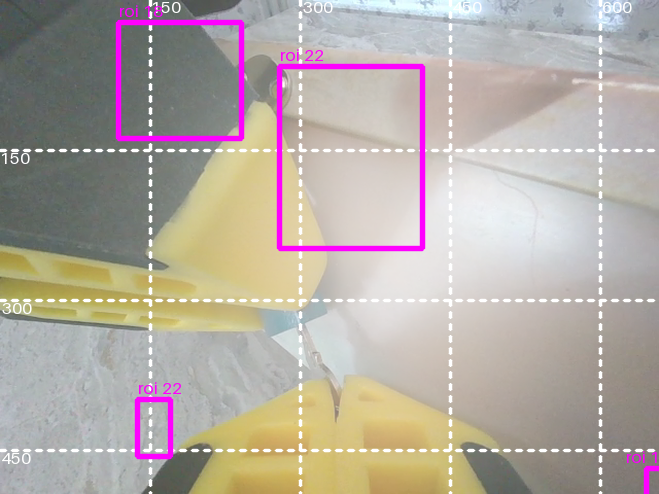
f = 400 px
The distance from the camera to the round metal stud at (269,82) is 0.091 m.
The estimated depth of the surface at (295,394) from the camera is 0.082 m.
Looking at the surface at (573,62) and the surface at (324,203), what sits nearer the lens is the surface at (324,203).
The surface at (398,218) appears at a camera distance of 0.079 m.
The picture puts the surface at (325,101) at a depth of 0.084 m.
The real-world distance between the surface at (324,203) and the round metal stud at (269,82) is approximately 0.030 m.
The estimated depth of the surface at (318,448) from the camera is 0.062 m.
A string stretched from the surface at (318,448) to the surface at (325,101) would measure 0.066 m.
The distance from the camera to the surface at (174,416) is 0.197 m.
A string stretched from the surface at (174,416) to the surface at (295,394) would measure 0.145 m.
